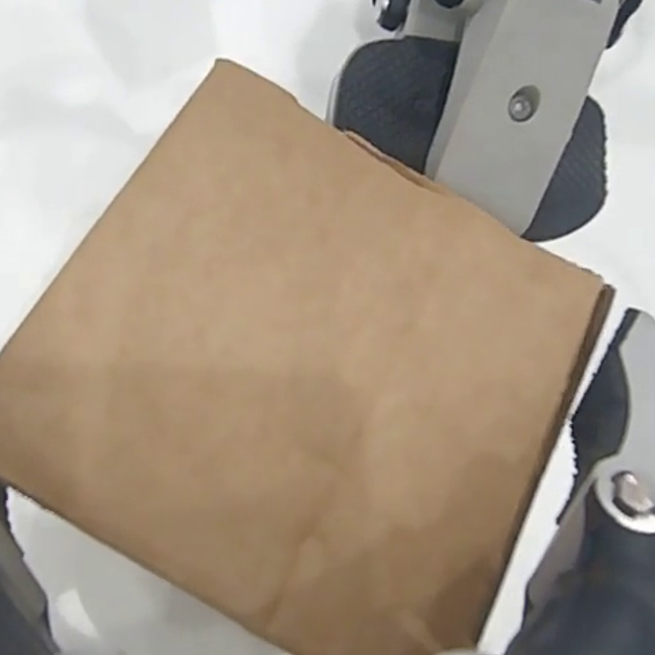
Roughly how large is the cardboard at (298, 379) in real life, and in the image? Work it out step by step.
Physical span ≈ 7.9 cm
Endpoints: (78, 248), (523, 513)
Apparent span = √((523 − 78)² + (513 − 248)²) = 518 px
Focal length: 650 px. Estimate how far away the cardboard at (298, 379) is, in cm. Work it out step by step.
Distance = focal length × physical span ÷ apparent span = 650 × 7.9 ÷ 518 = 9.9 cm
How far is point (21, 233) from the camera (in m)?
0.183
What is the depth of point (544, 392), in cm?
10.5
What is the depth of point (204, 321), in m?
0.098
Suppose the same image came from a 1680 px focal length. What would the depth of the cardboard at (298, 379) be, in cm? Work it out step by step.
Distance = focal length × physical span ÷ apparent span = 1680 × 7.9 ÷ 518 = 25.6 cm
